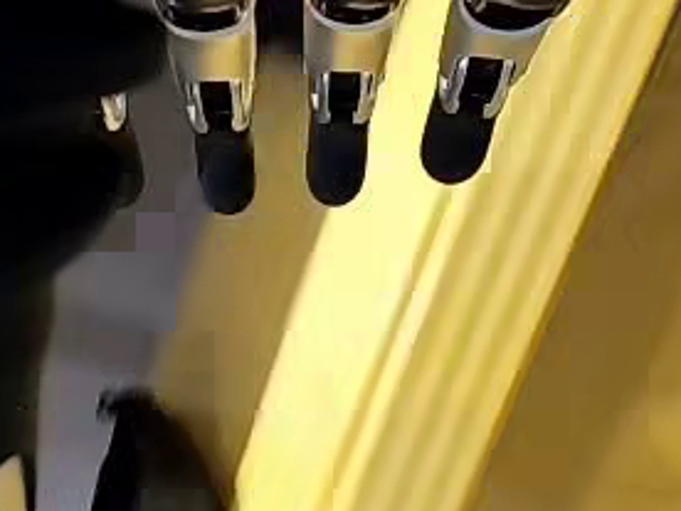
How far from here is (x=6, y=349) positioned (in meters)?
0.062

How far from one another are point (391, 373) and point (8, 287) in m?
0.189

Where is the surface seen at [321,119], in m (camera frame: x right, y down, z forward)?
(-0.004, -0.029, 0.171)

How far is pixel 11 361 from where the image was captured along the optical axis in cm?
6.3

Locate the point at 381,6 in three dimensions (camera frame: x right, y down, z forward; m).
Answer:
(0.007, -0.044, 0.145)

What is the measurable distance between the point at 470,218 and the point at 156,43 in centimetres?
18.2

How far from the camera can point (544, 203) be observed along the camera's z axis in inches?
9.49

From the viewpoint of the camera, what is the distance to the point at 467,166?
167 mm

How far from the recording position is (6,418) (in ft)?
0.215

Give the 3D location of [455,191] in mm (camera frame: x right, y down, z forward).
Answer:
(34, -19, 241)

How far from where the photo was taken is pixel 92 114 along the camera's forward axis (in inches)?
2.41

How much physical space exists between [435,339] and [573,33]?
0.098 metres

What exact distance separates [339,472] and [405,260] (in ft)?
0.234

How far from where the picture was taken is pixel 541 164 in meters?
0.240

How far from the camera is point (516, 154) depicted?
0.238 meters

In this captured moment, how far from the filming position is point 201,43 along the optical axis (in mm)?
146
